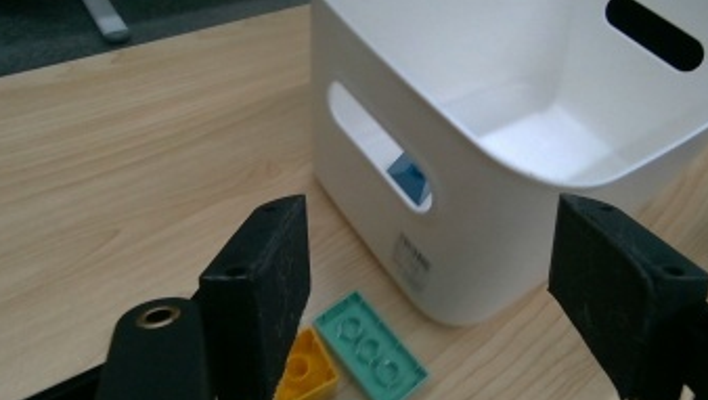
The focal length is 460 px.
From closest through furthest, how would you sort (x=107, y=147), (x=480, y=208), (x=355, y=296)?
(x=480, y=208) → (x=355, y=296) → (x=107, y=147)

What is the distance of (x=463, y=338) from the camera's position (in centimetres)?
26.8

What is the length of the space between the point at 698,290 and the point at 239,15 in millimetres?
1676

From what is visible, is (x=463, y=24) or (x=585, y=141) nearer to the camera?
(x=463, y=24)

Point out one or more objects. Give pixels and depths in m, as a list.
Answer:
- flat teal brick (373,350): 0.250 m
- orange brick (304,369): 0.233 m

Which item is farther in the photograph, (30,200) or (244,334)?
(30,200)

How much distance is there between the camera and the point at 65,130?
334mm

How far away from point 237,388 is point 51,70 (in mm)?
388

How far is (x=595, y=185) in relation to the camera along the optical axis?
0.149 metres

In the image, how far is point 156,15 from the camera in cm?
150.7

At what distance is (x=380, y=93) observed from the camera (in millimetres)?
193

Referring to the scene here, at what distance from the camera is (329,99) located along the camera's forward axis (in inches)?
9.44

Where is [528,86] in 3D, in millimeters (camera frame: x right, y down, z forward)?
(161, -104, 406)

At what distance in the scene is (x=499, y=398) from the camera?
0.814 feet

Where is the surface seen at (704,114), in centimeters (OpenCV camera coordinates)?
(24.7, -6.0, 30.0)

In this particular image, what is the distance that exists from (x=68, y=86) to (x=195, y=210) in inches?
6.18

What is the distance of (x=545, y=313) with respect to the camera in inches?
11.15

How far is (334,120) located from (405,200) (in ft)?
0.204
